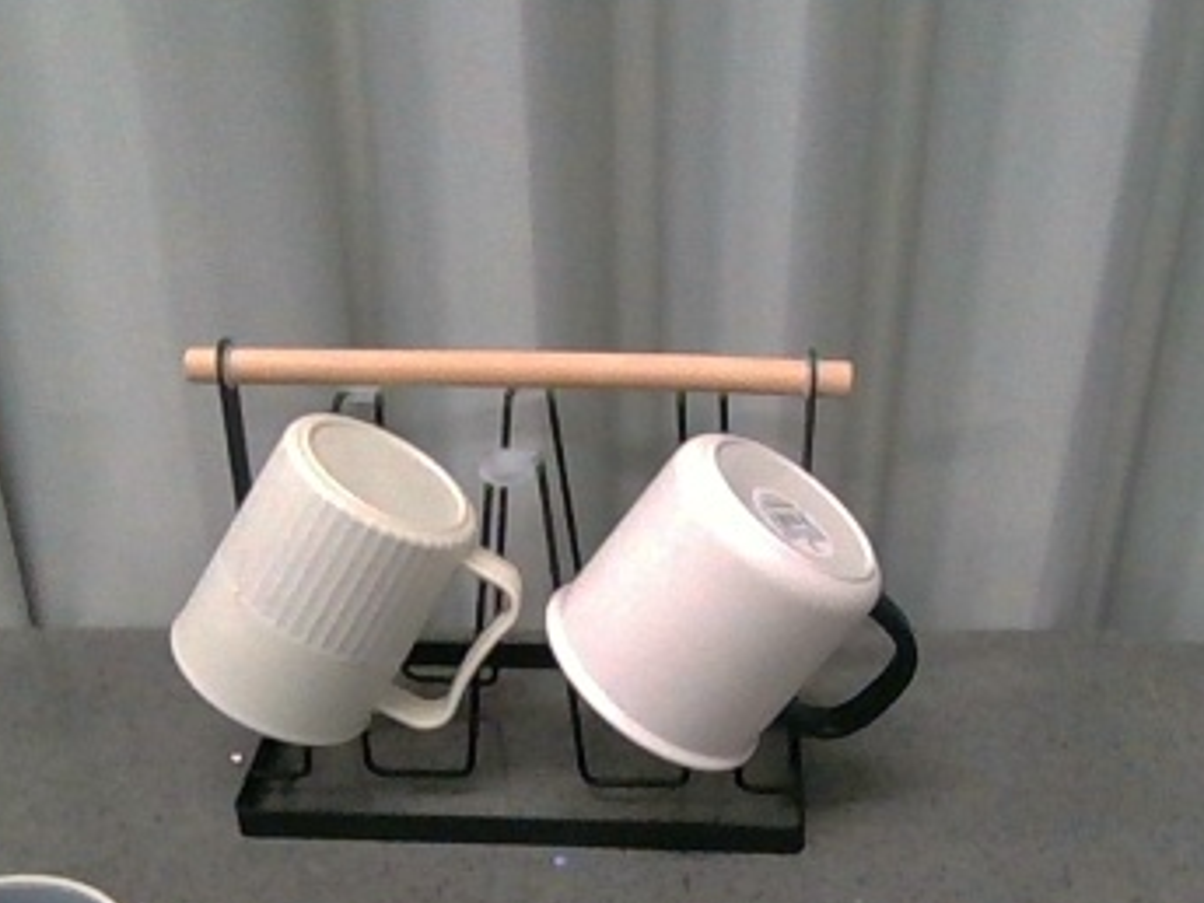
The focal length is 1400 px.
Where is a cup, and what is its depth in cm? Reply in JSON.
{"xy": [351, 533], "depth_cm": 46.6}
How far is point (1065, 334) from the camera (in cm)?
63.1
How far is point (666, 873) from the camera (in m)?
0.541
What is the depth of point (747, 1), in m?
0.571
